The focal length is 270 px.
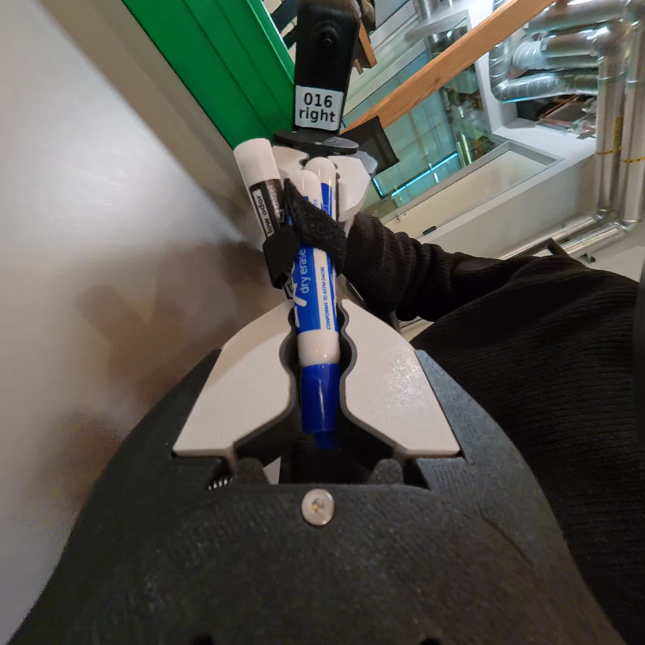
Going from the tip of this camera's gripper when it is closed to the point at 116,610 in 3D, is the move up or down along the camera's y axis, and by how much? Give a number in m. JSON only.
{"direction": "down", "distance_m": 0.050}

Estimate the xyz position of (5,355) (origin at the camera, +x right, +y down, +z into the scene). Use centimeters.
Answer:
(-10.9, 1.1, 9.3)

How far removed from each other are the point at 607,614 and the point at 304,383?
0.264m

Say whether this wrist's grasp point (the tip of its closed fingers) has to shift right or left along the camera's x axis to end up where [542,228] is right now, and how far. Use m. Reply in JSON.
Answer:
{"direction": "right", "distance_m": 2.280}

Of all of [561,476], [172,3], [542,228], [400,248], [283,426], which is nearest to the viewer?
[283,426]

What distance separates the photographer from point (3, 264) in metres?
0.103

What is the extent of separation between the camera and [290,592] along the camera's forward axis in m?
0.040

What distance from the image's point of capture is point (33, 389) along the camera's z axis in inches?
3.76

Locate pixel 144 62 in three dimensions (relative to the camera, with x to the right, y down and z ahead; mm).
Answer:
(-164, -239, 249)

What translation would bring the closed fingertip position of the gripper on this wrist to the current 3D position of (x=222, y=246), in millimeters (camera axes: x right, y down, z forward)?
(-84, -56, 88)

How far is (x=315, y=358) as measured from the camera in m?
0.098

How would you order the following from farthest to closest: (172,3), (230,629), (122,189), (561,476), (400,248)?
(400,248) > (172,3) > (561,476) > (122,189) > (230,629)

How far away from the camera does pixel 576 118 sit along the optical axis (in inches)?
109.08

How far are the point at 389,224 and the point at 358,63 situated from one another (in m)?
2.607

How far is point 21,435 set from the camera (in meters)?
0.089

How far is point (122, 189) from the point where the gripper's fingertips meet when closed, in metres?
0.143

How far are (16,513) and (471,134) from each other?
575.1 cm

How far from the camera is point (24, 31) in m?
0.155

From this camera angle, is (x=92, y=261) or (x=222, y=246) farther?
(x=222, y=246)

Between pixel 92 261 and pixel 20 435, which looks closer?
pixel 20 435

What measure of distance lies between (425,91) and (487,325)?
2.816 m

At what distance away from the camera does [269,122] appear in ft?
1.035

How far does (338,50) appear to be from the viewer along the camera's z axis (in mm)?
200

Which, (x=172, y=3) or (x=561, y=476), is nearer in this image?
(x=561, y=476)

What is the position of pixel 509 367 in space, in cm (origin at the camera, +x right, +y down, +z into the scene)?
(19.9, 4.8, 28.9)

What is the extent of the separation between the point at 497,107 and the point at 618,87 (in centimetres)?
192.8
